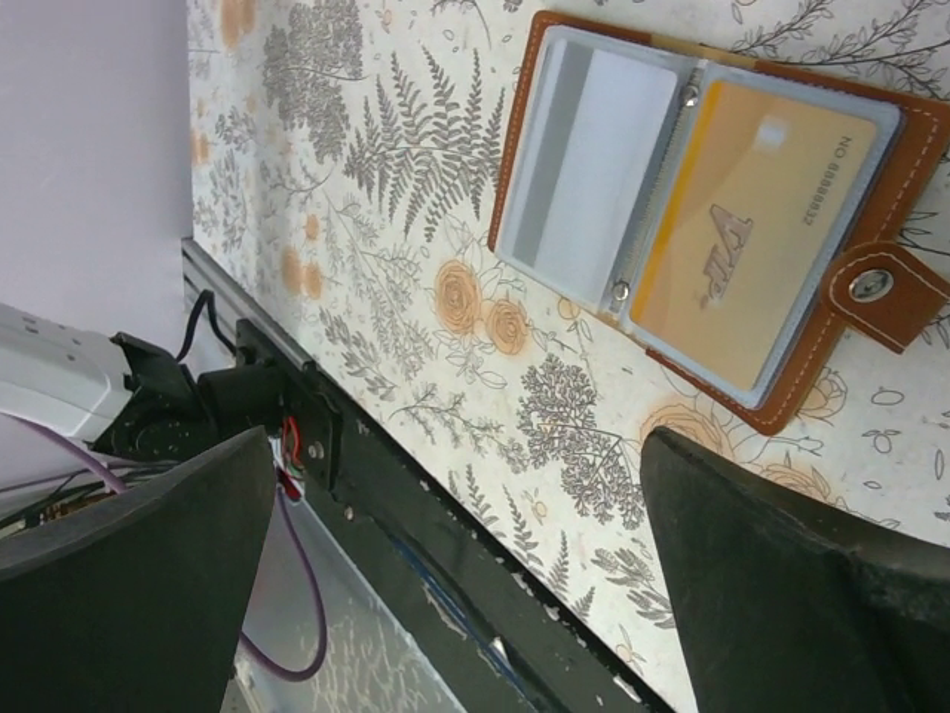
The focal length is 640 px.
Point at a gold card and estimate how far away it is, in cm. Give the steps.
Pixel: (775, 155)
Edge pixels: (702, 371), (795, 100)
Size in pixels = √((795 - 702)² + (371 - 100)²) = 287 px
Real size ≈ 8.8 cm
Depth = focal length · real size / size in pixels = 640 · 8.8 / 287 = 19.6 cm
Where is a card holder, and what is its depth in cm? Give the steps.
Pixel: (714, 177)
Edge pixels: (689, 379), (764, 63)
Size in pixels = √((764 - 689)² + (379 - 63)²) = 325 px
Real size ≈ 10.3 cm
Depth = focal length · real size / size in pixels = 640 · 10.3 / 325 = 20.3 cm
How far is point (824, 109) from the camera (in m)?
0.176
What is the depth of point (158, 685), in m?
0.092
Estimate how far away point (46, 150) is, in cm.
61.5
